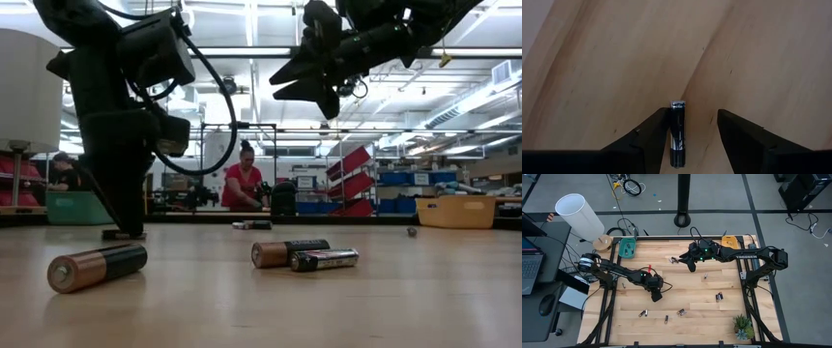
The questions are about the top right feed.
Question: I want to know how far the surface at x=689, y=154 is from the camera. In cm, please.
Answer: around 10.4 cm

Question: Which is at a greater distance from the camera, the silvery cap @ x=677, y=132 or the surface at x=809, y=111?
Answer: the surface at x=809, y=111

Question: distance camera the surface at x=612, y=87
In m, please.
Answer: around 0.091 m

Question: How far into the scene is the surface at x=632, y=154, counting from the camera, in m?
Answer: around 0.048 m

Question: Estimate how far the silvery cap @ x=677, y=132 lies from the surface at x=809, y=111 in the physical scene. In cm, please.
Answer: around 10.1 cm

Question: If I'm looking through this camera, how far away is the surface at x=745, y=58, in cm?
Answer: around 10.3 cm

